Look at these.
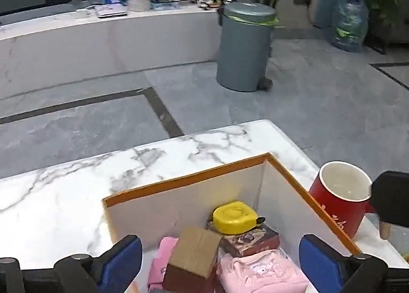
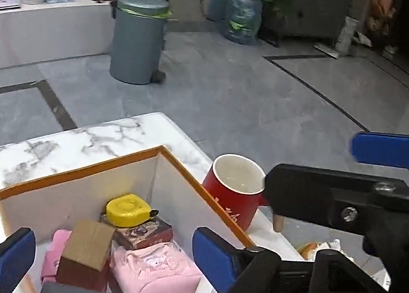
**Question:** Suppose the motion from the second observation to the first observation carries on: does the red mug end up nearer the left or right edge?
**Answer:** Right.

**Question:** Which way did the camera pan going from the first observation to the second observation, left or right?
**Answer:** Right.

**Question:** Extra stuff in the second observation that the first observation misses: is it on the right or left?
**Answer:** Right.

